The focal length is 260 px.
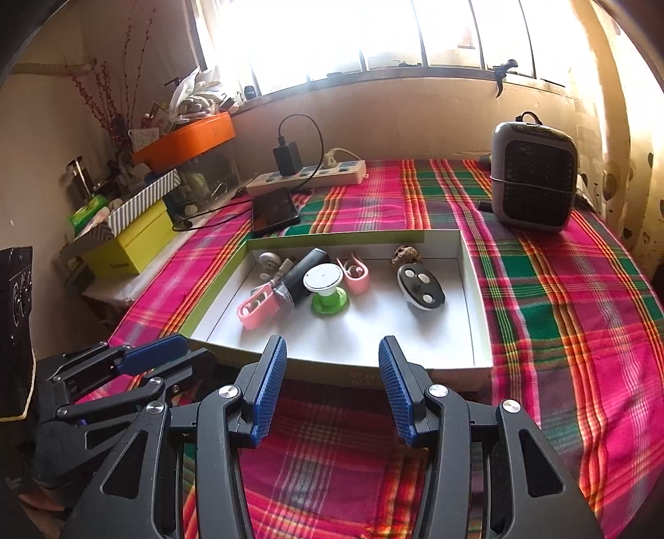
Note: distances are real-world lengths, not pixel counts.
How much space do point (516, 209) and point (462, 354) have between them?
7.90 inches

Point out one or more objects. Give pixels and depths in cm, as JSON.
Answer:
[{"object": "box", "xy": [479, 315], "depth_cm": 15.7}, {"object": "black disc", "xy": [420, 286], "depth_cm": 20.0}, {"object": "green-based spool", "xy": [328, 292], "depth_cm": 21.6}]

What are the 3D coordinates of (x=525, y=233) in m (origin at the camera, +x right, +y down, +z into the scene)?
(0.240, -0.056, 0.244)

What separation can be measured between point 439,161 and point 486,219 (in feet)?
0.864

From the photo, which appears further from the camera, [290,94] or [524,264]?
[290,94]

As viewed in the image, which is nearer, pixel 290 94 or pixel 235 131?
pixel 290 94

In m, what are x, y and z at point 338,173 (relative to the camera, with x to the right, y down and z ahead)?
(0.014, -0.193, 0.442)

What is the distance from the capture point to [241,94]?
0.529 m

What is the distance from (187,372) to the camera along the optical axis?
4.86 inches

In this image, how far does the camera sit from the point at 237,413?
0.070m

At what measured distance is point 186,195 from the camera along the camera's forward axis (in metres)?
0.537

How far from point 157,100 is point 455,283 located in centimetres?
70.4

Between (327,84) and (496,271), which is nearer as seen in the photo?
(496,271)

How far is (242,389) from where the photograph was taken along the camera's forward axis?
0.258 feet

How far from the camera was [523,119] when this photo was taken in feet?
0.675

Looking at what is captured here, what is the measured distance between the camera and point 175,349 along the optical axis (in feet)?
0.509

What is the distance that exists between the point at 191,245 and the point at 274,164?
34.1 centimetres

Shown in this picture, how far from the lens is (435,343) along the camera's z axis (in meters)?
0.177
